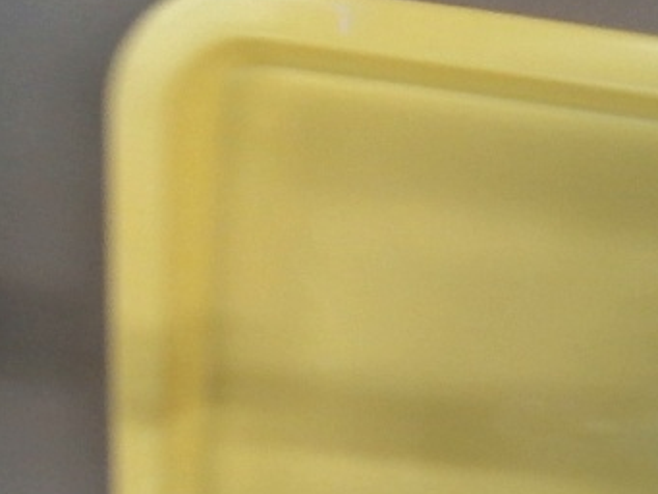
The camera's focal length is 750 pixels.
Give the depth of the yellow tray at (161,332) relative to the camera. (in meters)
Roughly 0.230 meters
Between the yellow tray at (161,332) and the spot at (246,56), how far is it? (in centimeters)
Roughly 8.5 centimeters
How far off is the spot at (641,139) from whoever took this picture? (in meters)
Roughly 0.228 meters
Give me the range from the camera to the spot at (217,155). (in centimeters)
Roughly 23.4 centimeters
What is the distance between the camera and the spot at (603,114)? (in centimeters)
Roughly 22.6 centimeters
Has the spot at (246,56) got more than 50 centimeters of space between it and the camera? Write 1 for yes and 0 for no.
0
